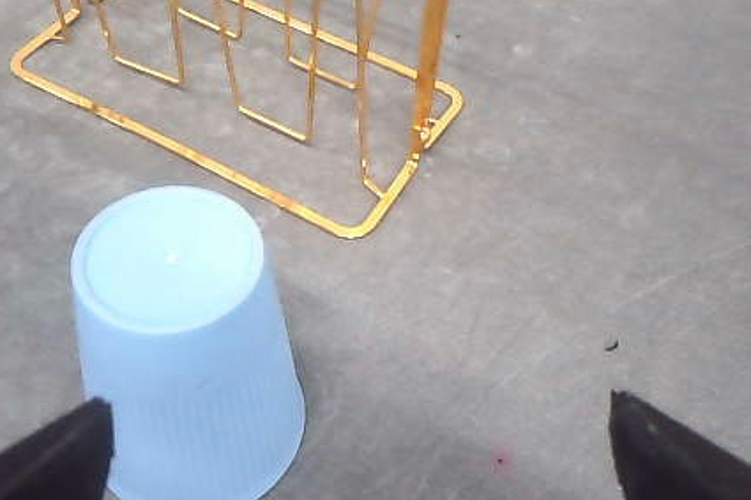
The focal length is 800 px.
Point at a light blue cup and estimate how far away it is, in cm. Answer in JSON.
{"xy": [181, 322], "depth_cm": 22.7}
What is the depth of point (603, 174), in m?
0.43
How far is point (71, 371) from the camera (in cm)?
33.0
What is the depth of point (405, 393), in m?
0.34
